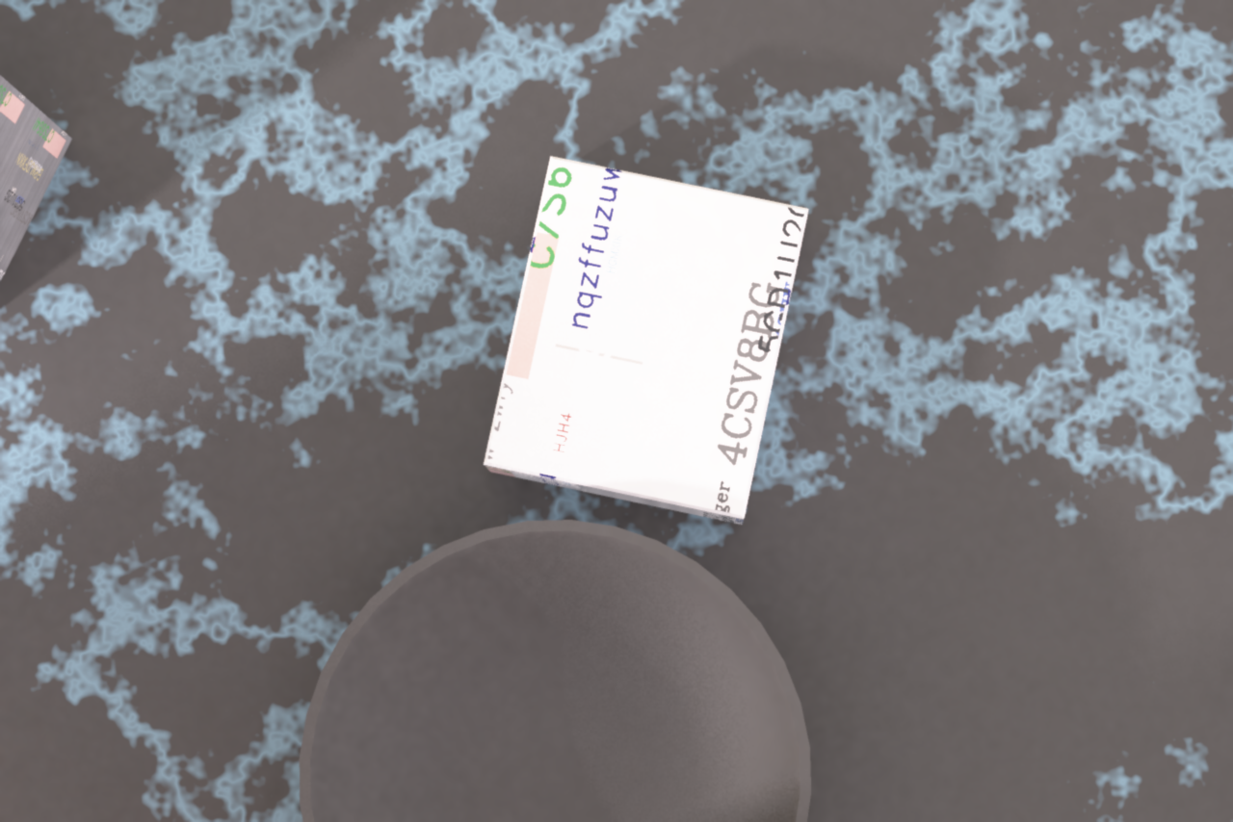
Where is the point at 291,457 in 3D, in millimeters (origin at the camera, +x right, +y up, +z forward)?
(-93, -13, 828)

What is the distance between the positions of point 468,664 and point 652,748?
0.186ft

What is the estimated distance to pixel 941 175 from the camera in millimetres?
831

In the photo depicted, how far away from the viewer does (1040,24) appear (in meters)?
0.834

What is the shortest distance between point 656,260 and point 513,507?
8.3 centimetres

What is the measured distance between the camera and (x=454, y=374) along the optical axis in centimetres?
82.9

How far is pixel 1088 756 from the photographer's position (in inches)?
32.00

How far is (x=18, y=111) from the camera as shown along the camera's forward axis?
0.781m

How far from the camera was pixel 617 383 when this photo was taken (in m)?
0.800

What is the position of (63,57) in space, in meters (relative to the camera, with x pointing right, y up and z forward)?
(-0.160, 0.103, 0.842)

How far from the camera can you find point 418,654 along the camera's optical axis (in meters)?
0.809

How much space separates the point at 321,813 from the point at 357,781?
19 mm

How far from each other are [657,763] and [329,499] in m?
0.119

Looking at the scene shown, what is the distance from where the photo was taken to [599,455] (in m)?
0.798
